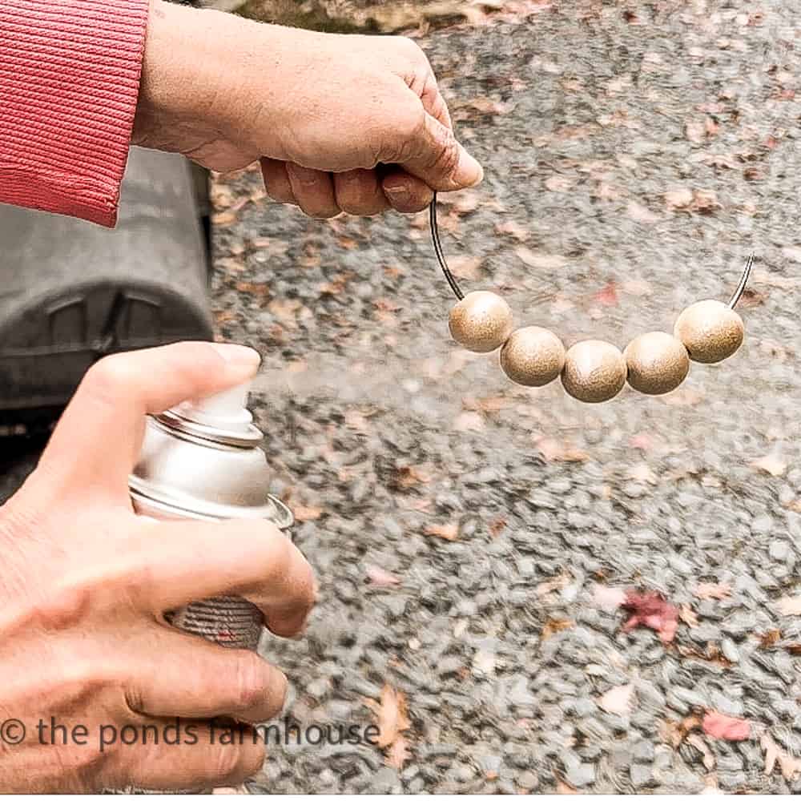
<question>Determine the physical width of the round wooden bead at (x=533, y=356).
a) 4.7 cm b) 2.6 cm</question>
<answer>b) 2.6 cm</answer>
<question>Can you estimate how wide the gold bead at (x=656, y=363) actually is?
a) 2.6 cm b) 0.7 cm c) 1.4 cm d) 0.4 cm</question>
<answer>a) 2.6 cm</answer>
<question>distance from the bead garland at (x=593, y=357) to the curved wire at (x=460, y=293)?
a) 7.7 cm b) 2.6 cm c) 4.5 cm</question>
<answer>a) 7.7 cm</answer>
